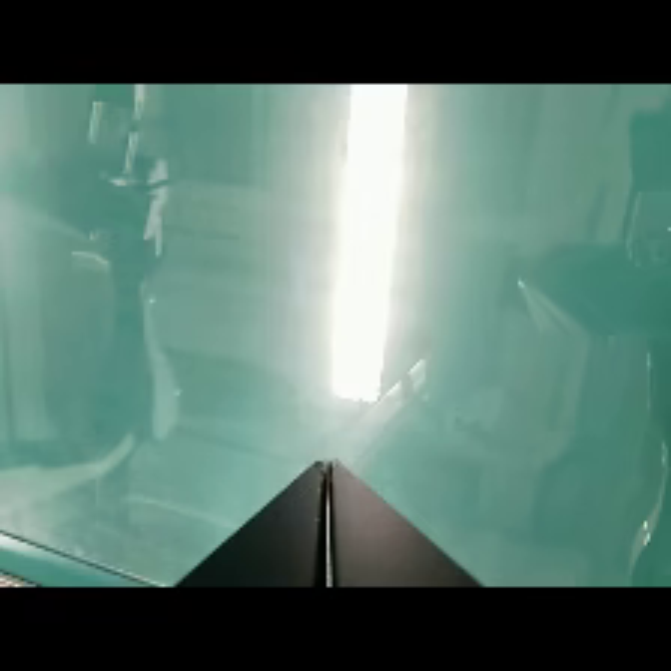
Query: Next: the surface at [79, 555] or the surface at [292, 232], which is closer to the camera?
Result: surface at [292, 232]
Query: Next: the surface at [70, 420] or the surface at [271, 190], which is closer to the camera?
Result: surface at [271, 190]
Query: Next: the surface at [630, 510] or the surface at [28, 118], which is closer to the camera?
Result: surface at [630, 510]
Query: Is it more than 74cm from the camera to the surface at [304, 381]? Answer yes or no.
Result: no
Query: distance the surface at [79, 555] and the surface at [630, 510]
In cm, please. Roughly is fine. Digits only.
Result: 31
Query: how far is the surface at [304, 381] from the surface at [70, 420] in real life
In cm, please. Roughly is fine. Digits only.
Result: 15
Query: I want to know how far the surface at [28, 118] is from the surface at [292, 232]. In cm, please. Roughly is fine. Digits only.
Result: 15
